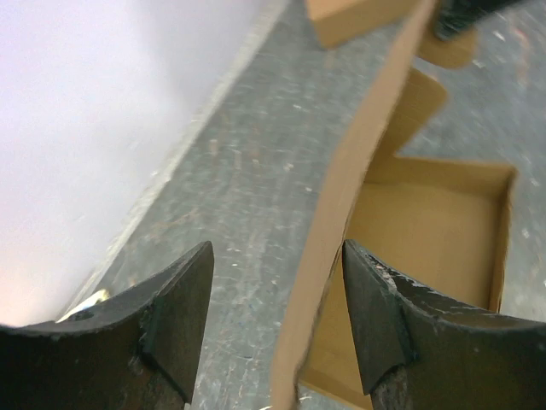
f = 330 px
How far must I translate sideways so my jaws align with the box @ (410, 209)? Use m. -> 0.165 m right, roughly.
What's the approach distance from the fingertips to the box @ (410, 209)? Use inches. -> Still 6.7 in.
